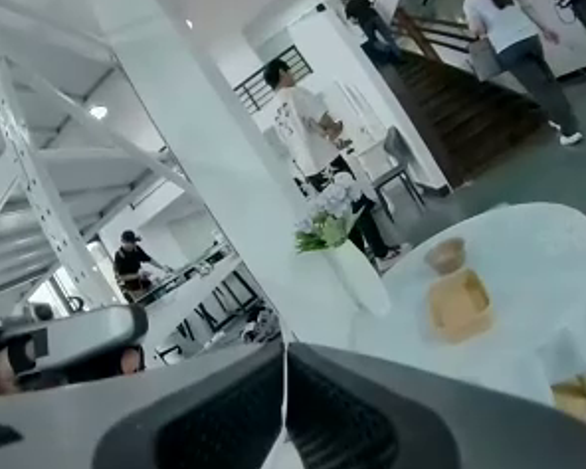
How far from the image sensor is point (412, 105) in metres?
2.322

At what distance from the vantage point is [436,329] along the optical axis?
0.519 metres

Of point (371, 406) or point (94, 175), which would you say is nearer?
point (371, 406)

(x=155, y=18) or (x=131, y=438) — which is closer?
(x=131, y=438)

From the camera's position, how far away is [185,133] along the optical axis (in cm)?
75.9

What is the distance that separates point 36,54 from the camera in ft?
2.029

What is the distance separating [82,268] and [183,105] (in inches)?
20.74

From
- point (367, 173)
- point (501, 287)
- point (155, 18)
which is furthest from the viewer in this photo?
point (367, 173)

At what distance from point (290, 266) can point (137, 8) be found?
0.900 m

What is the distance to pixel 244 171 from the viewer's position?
772mm

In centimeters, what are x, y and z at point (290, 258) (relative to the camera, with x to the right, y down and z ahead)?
(-0.8, 6.6, 82.2)

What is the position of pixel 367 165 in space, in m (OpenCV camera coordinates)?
(0.778, -0.709, 2.985)

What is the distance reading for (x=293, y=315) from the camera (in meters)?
0.866

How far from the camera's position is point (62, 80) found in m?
0.767

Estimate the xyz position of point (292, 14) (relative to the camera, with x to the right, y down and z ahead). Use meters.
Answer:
(0.002, -3.957, 4.499)

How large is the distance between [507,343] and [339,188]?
1.383ft

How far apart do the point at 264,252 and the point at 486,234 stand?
1.959 ft

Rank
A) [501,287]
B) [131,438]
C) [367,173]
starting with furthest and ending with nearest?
1. [367,173]
2. [501,287]
3. [131,438]

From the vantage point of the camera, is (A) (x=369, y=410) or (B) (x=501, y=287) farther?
(B) (x=501, y=287)

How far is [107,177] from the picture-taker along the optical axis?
0.769 meters

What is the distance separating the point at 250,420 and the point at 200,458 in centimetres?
2.3

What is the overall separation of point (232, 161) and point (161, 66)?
354mm

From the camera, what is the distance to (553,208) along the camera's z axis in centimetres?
58.7
